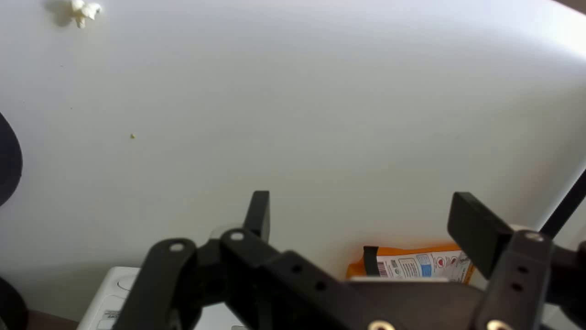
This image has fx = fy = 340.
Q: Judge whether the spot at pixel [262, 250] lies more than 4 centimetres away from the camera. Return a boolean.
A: true
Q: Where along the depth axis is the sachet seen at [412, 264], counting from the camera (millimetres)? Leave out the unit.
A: 440
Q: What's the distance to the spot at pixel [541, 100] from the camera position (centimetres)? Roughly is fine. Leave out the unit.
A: 41
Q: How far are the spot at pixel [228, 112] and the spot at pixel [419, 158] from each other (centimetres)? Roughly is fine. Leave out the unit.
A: 23
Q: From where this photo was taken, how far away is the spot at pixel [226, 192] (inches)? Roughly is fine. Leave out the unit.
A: 15
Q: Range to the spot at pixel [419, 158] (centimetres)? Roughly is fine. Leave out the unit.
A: 41
